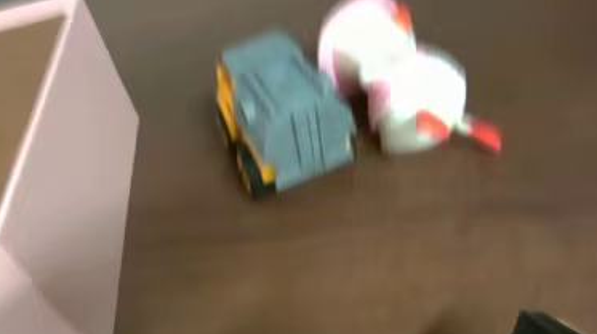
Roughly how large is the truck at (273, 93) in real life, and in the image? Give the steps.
True span ~ 8.5 cm
Edge pixels: (251, 39), (309, 178)
Apparent span = sqrt((309 - 251)**2 + (178 - 39)**2) = 151 px
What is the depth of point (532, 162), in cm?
27.8
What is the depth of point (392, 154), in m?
0.30
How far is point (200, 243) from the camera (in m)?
0.29
